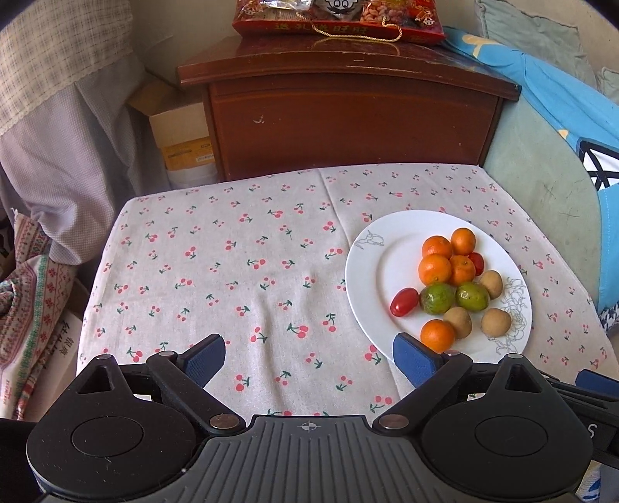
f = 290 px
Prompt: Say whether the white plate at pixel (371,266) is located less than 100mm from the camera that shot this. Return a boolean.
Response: false

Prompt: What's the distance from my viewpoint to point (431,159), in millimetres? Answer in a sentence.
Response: The depth of point (431,159) is 414mm.

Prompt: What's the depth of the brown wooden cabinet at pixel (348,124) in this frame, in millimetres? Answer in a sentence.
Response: The camera is separated from the brown wooden cabinet at pixel (348,124) by 361mm.

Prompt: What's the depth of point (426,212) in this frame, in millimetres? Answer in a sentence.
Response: The depth of point (426,212) is 314mm.

